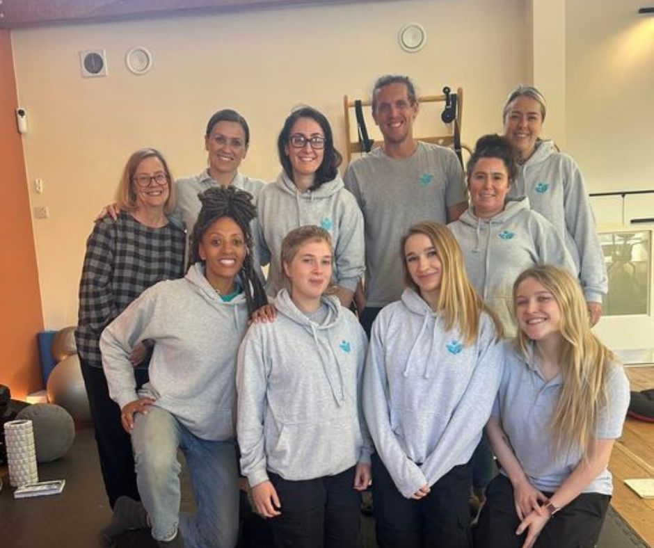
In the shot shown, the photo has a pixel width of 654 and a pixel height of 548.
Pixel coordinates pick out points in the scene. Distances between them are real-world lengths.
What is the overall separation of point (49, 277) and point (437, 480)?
4116mm

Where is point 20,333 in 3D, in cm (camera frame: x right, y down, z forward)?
(-233, 45, 436)

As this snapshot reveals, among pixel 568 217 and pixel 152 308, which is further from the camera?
pixel 568 217

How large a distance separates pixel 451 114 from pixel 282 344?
291 centimetres

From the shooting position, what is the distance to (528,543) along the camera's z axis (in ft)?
5.41

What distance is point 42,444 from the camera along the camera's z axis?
10.2 feet

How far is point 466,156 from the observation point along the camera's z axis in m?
4.70

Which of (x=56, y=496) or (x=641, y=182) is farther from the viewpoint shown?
(x=641, y=182)

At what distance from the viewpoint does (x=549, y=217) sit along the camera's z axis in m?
2.24

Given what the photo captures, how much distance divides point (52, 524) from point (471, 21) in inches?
167

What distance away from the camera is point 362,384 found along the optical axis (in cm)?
183

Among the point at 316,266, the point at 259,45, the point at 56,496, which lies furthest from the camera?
the point at 259,45

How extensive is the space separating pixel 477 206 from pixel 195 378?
3.73ft

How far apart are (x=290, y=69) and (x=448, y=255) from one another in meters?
3.24

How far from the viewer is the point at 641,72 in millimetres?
4594

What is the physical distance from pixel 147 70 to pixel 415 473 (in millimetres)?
4003

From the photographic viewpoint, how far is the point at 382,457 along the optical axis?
1.73 m

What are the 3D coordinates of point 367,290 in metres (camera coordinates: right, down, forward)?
(0.16, 0.07, 2.34)

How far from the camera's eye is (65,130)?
15.3 ft

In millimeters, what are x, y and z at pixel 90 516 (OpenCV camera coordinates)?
(-1050, 1078, 2553)

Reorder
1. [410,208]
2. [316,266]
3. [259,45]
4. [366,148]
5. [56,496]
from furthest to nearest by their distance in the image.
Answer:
[259,45] > [366,148] > [56,496] > [410,208] > [316,266]

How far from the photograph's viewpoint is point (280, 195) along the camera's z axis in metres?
2.14

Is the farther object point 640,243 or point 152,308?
point 640,243
